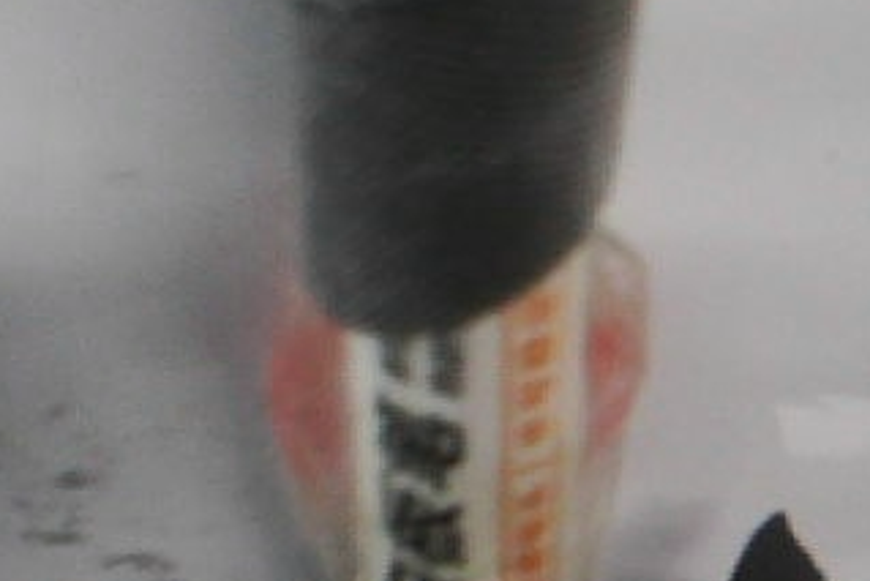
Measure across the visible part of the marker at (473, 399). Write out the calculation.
Physical size ≈ 3.0 cm
Opposite edges: (267, 391), (627, 405)
Apparent size = √((627 - 267)² + (405 - 391)²) = 360 px
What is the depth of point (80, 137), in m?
0.10
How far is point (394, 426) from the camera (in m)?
0.09
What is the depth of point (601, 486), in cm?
11.0
